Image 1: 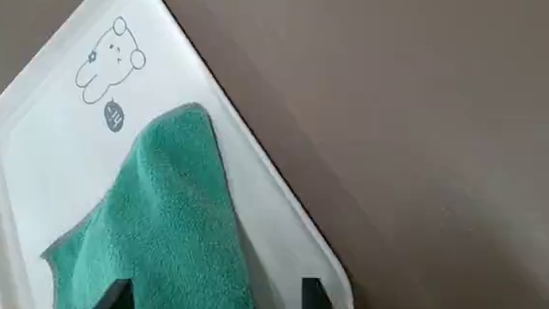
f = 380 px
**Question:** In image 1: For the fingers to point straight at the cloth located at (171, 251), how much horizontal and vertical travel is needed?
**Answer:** left by 2.4 cm and up by 0.8 cm

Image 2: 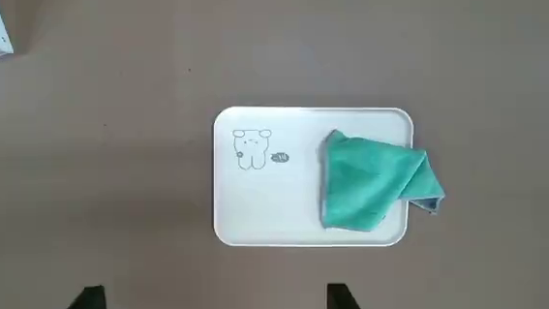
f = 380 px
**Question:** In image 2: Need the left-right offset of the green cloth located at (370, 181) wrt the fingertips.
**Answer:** right by 20.0 cm

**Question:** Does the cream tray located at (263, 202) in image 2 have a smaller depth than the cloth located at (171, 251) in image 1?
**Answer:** no

